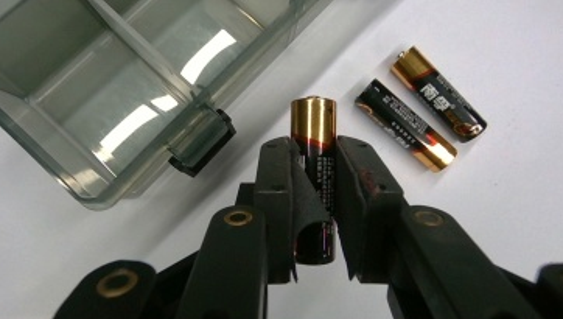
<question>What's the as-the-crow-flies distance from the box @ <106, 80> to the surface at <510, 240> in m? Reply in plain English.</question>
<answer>Somewhere around 0.27 m.</answer>
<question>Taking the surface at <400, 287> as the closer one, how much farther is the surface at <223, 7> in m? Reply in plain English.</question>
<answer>About 0.14 m.</answer>
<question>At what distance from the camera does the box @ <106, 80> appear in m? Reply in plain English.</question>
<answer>0.20 m.</answer>
